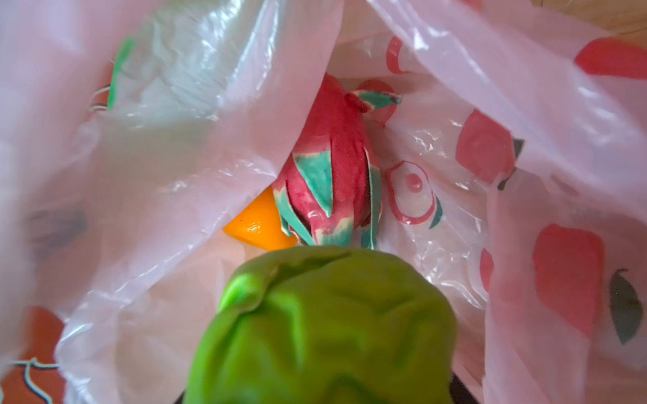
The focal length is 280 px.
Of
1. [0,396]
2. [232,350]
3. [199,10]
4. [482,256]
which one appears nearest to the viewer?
[232,350]

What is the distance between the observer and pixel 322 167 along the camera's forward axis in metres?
0.173

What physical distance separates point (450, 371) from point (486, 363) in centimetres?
8.0

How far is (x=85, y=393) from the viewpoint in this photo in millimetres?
132

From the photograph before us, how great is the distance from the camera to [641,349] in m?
0.121

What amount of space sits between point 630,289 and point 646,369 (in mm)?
31

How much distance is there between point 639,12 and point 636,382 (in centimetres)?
17.9

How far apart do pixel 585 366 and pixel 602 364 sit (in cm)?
1.5

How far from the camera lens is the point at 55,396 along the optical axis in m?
0.552

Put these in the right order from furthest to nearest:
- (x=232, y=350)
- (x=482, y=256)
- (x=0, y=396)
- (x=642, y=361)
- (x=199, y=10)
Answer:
(x=0, y=396), (x=482, y=256), (x=642, y=361), (x=199, y=10), (x=232, y=350)

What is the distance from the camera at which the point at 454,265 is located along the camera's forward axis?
7.33 inches

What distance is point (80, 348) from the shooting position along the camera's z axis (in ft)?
0.436

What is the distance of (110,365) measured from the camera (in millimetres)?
141

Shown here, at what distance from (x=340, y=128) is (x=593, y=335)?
158mm

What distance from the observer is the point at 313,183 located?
175 mm

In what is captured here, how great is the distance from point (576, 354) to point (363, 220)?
12.0 cm

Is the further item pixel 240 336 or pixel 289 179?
pixel 289 179

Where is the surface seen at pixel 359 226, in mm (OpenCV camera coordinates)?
(26, 17, 202)

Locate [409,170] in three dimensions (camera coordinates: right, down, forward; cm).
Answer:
(6.8, -2.4, 21.5)

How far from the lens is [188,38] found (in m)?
0.089

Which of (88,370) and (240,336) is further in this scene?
(88,370)

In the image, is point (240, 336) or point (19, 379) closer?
point (240, 336)

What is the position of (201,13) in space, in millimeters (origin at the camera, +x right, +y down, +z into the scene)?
(-37, -54, 84)
